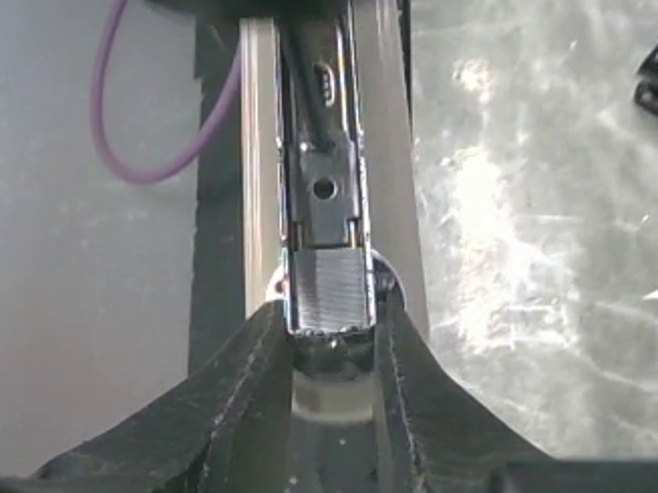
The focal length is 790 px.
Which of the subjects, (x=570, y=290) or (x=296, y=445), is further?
(x=296, y=445)

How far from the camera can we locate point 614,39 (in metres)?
0.364

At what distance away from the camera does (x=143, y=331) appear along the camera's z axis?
42.8cm

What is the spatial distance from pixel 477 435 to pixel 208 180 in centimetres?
36.0

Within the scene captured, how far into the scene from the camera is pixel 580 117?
1.187ft

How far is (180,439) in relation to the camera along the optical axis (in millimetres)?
85

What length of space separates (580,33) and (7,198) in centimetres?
34.7

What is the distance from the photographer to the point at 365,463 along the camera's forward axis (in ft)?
1.193

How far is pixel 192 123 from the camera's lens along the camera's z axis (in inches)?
17.53

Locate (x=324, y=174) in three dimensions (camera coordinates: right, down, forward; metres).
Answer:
(-0.001, -0.013, 0.145)

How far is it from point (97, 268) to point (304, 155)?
33.0 centimetres

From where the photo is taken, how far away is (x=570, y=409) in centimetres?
33.5

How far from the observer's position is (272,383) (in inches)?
4.71

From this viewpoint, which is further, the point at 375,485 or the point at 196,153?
the point at 196,153

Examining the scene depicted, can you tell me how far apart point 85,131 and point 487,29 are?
245 mm

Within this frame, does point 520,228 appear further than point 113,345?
No

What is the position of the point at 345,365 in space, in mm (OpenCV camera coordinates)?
(3, 22, 145)

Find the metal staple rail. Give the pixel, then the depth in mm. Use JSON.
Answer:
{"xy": [324, 107], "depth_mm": 145}
